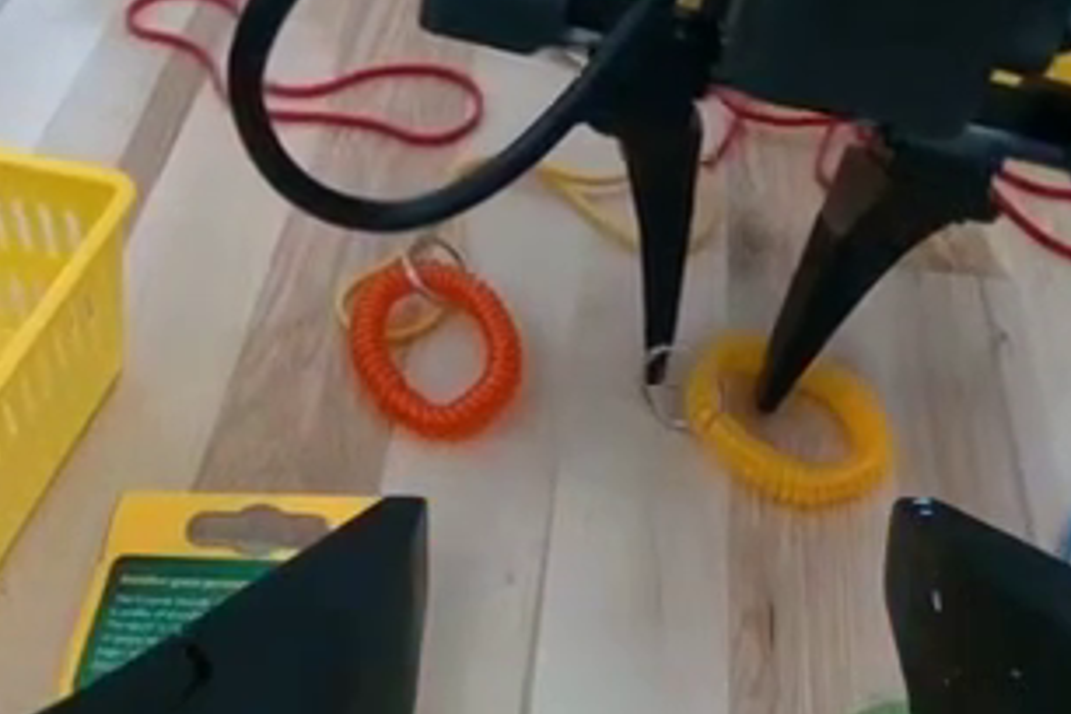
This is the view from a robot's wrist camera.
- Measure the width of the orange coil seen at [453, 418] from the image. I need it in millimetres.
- Just about 45 mm.
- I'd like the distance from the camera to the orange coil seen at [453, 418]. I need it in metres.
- Its depth is about 0.294 m.
